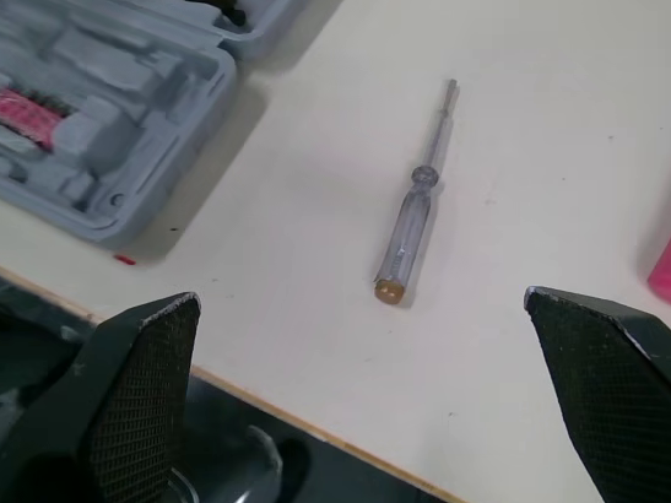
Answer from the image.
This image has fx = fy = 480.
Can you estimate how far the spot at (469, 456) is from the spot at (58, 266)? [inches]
8.0 inches

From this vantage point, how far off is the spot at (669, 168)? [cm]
23.8 centimeters

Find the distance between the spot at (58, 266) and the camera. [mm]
223 millimeters

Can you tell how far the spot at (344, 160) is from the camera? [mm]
243 millimeters

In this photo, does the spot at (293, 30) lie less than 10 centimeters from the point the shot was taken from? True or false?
False

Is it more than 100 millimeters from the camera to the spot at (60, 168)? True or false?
True

